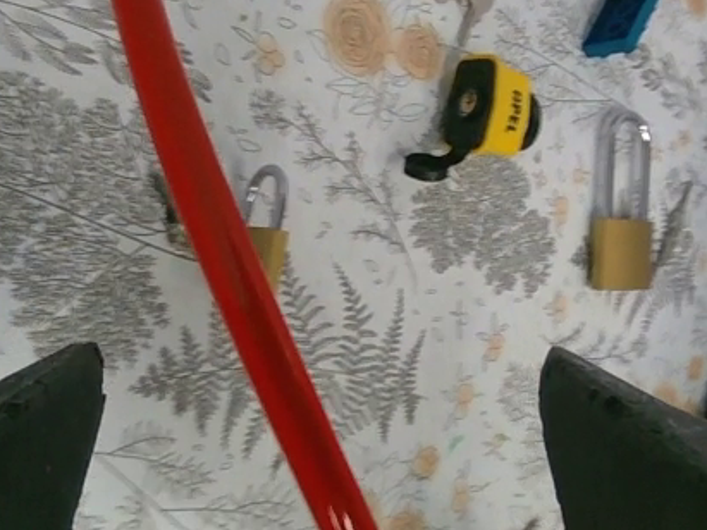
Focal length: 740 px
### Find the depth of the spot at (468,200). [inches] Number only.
15.8

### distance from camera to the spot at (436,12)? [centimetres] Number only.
37.9

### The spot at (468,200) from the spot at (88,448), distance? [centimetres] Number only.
29.3

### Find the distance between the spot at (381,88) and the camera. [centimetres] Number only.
35.9

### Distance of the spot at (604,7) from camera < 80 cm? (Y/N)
Y

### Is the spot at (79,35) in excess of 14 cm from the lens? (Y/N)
Y

